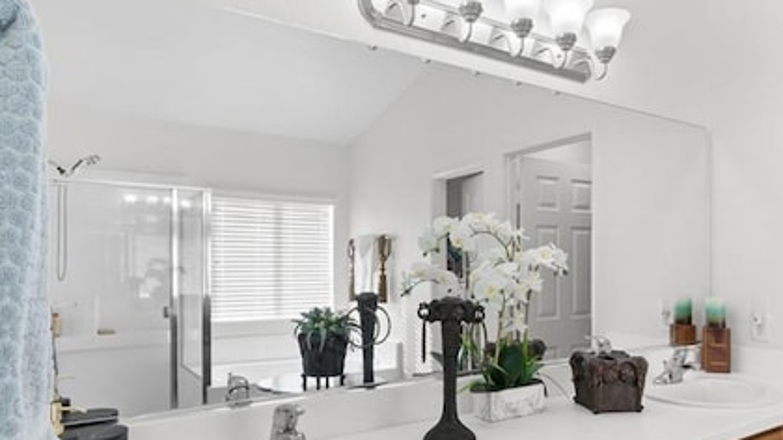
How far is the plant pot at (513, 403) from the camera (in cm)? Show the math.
Edge pixels: (472, 408), (546, 399)
Physical size ~ 20.9 cm
Size in pixels = sqrt((546 - 472)**2 + (408 - 399)**2) = 75 px
Focal length ~ 610 px
Distance = focal length * physical size / size in pixels = 610 * 20.9 / 75 = 170.0 cm
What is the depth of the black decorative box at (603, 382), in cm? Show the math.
Edge pixels: (571, 377), (646, 377)
Physical size ~ 22.2 cm
Size in pixels = 646 - 571 = 75 px
Distance = focal length * physical size / size in pixels = 610 * 22.2 / 75 = 180.6 cm
